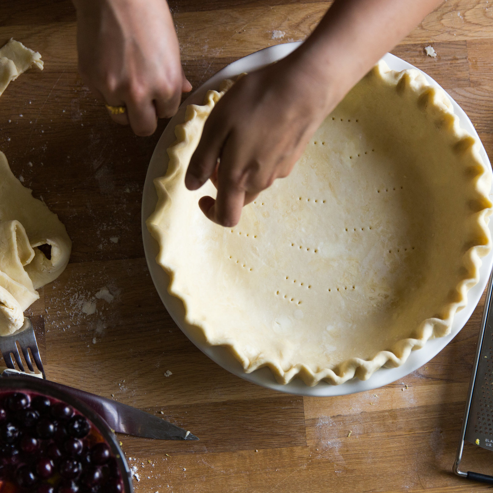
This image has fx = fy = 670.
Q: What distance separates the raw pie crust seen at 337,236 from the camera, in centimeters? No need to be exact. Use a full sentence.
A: Looking through the camera, the raw pie crust seen at 337,236 is about 53 cm away.
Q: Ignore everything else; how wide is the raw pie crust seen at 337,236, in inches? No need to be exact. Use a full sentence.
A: The width across the raw pie crust seen at 337,236 works out to 10 in.
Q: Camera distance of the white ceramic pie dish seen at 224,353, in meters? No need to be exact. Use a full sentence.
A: Along the camera's viewing axis, the white ceramic pie dish seen at 224,353 is 0.50 m out.
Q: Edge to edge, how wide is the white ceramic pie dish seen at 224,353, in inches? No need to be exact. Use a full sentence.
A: Side to side, the width of the white ceramic pie dish seen at 224,353 is about 10 in.
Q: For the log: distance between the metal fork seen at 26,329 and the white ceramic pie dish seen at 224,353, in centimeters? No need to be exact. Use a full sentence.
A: The straight-line distance between the metal fork seen at 26,329 and the white ceramic pie dish seen at 224,353 is 16 cm.
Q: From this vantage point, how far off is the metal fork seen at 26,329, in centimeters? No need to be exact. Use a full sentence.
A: From the lens, the metal fork seen at 26,329 is about 53 cm away.
